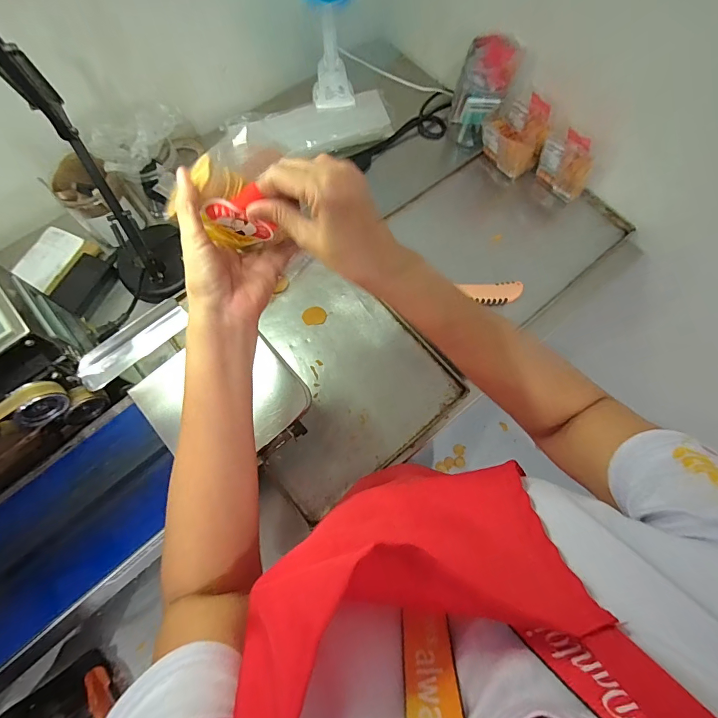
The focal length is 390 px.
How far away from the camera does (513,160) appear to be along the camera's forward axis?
2.310 ft

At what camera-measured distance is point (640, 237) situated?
2.367 feet

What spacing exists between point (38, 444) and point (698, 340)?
105.6cm

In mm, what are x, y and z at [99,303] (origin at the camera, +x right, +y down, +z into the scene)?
(-437, -95, 663)

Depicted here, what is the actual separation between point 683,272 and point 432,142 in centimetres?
53.0

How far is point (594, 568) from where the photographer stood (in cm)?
20.5

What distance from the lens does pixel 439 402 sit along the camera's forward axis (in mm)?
608

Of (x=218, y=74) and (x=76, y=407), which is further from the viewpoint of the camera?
(x=218, y=74)

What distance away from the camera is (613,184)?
70.4 centimetres

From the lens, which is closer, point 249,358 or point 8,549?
point 249,358

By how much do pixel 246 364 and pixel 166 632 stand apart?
8.00 inches

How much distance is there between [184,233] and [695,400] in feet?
3.279

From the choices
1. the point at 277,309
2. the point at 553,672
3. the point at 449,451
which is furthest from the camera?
the point at 449,451

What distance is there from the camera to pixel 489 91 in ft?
2.270

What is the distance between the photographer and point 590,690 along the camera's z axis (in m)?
0.160

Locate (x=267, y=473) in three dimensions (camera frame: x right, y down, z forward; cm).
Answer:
(-13.3, 16.7, 57.2)

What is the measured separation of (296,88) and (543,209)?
1.853 feet

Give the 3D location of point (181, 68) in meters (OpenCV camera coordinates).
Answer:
(-0.322, -0.527, 0.711)

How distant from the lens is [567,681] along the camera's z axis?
16.6 centimetres

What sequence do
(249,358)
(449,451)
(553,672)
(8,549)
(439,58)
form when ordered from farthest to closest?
(449,451) > (439,58) > (8,549) > (249,358) > (553,672)

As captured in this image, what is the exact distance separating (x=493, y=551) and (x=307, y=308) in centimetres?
51.6

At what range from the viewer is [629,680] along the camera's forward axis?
0.153 m
